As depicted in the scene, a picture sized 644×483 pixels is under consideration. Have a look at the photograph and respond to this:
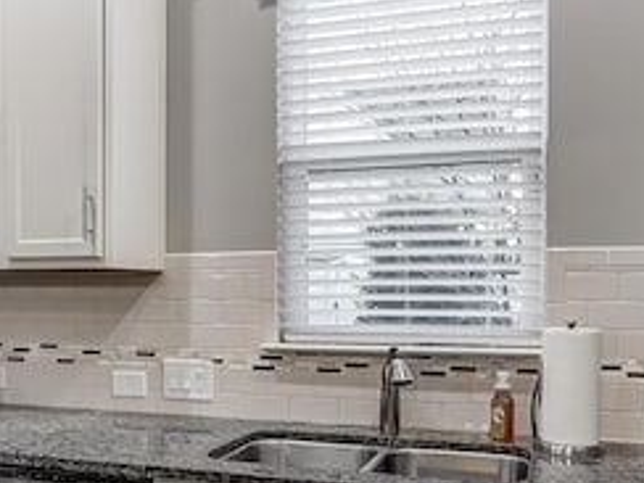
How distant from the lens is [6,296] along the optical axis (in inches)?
116

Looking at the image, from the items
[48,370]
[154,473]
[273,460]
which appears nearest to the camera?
[154,473]

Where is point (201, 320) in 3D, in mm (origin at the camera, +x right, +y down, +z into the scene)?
(-418, 277, 2719)

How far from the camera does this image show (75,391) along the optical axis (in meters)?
2.83

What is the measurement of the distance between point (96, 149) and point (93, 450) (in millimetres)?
933

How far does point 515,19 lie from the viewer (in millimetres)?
2455

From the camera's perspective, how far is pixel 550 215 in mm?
2406

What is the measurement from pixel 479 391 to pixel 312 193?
827 millimetres

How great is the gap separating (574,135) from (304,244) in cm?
89

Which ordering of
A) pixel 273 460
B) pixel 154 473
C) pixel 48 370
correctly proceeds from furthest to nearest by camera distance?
pixel 48 370, pixel 273 460, pixel 154 473

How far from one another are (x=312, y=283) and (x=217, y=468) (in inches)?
32.8

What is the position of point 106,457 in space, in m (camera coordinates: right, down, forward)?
(-0.57, 0.57, 2.06)

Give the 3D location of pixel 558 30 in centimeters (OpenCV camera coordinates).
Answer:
(69, -62, 242)

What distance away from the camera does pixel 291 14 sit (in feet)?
8.76

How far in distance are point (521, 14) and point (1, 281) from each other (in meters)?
2.05

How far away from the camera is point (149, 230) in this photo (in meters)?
2.67

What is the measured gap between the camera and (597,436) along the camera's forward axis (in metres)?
2.15

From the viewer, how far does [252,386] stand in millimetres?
2640

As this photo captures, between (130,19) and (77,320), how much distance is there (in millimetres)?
1070

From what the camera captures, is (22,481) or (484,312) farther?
(484,312)

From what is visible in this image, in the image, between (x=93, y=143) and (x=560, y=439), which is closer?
(x=560, y=439)

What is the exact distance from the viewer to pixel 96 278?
112 inches

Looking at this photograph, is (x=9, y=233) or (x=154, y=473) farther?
(x=9, y=233)
